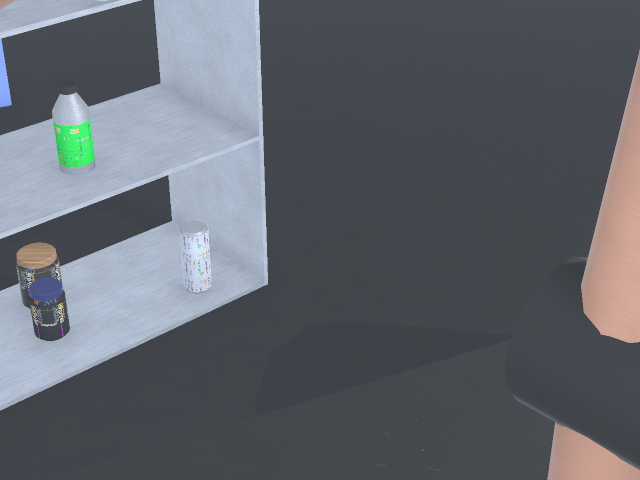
Between the spot at pixel column 563, row 257 and the spot at pixel column 563, row 465, the object deeper in the scene is the spot at pixel column 563, row 257.
Between the spot at pixel column 334, row 387 and the spot at pixel column 619, row 173, the object deeper in the scene is the spot at pixel column 334, row 387.
Between the spot at pixel column 545, row 459 and the spot at pixel column 126, row 72, the object deeper in the scene is the spot at pixel column 126, row 72.
The spot at pixel column 64, row 56 has a depth from the camera of 3.19 m.
